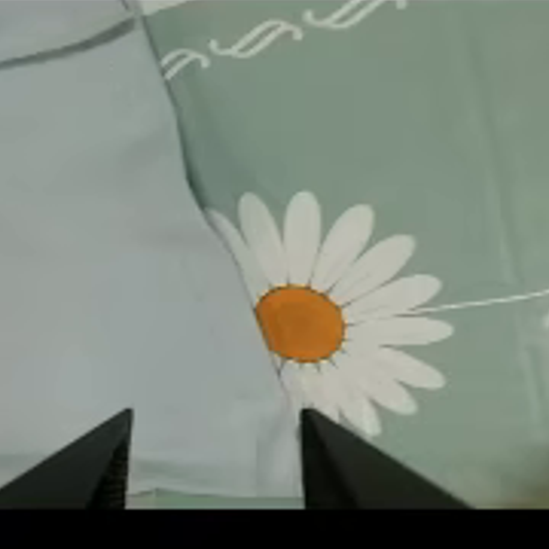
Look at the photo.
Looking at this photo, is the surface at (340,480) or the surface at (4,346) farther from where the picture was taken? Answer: the surface at (4,346)
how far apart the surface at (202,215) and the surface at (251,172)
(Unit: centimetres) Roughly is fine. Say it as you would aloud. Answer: three centimetres
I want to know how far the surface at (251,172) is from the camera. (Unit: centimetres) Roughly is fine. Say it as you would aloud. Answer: twenty-seven centimetres
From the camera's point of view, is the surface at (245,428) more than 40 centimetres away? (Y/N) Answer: N
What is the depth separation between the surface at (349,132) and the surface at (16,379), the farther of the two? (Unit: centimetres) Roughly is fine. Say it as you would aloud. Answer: nine centimetres
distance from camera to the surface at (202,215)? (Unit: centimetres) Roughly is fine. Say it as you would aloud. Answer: twenty-eight centimetres
